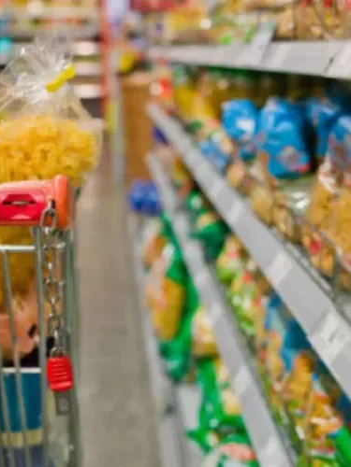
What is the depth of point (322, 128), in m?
1.58
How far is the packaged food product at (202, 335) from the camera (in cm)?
226.2
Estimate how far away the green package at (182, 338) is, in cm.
245.9
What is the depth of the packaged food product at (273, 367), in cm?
161.3
